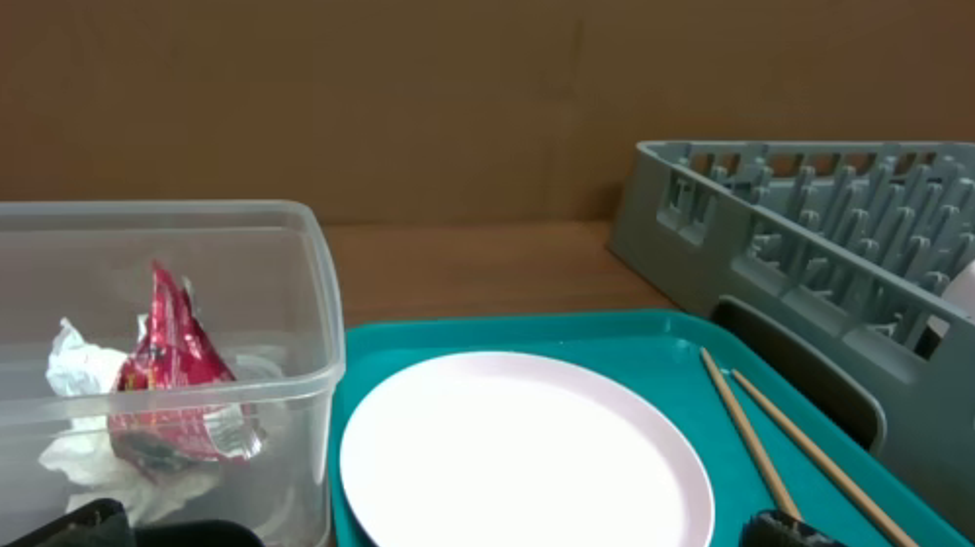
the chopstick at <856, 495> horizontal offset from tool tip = 22.8cm to the right.
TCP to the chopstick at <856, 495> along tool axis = 19.4cm.
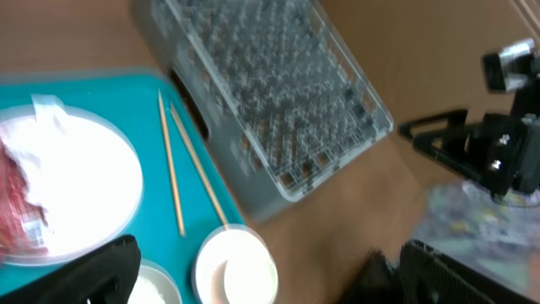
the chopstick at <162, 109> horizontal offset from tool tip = 18.4cm to the left.
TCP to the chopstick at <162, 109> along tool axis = 37.7cm.
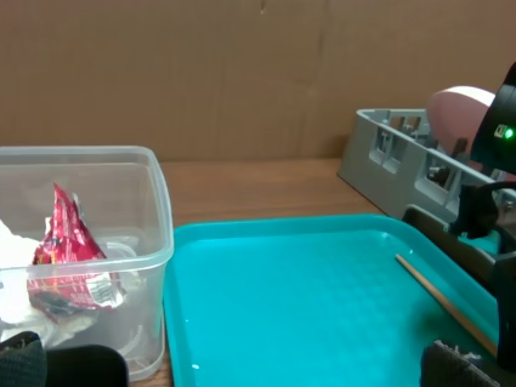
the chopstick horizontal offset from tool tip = 20.1cm to the right.
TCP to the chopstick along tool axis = 21.9cm.
